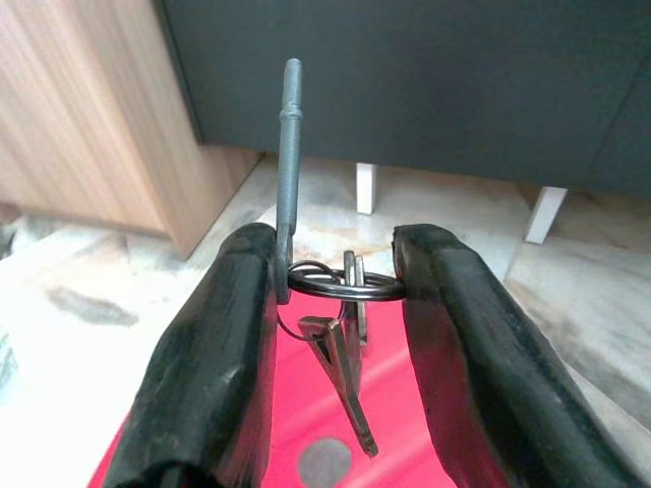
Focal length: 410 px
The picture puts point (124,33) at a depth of 70 centimeters.
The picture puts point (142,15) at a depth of 73 centimeters.
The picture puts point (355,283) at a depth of 10 centimeters.
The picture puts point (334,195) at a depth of 113 centimeters.
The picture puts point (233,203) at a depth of 113 centimeters.
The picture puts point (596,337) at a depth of 78 centimeters.
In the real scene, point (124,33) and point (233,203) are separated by 51 centimeters, point to point.
